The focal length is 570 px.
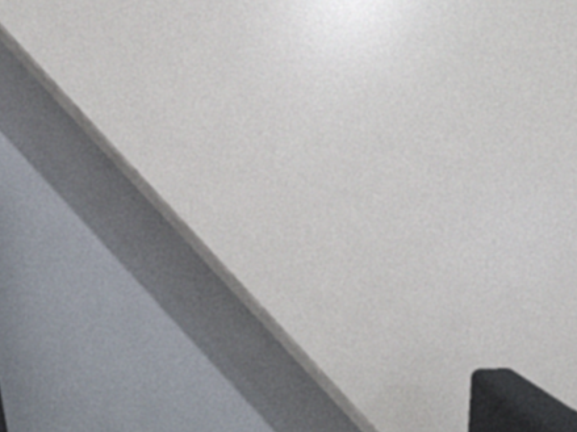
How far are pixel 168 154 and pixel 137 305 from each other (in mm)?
43

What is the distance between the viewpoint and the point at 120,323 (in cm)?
14.9

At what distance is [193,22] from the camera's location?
0.149 meters

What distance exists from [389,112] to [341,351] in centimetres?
6.3

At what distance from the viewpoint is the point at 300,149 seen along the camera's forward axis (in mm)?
146

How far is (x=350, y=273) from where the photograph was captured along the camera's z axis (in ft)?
0.464

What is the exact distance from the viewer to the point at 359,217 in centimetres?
14.5

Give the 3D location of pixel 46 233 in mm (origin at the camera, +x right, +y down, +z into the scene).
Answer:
(-66, 5, 151)

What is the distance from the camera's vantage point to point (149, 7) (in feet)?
0.484

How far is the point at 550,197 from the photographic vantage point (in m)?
0.155

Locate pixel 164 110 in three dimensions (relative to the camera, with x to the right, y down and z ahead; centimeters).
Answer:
(-3.1, -2.7, 14.2)

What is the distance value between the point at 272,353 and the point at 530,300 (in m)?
0.068

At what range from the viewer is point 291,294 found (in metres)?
0.138

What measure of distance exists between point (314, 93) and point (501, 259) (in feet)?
0.210
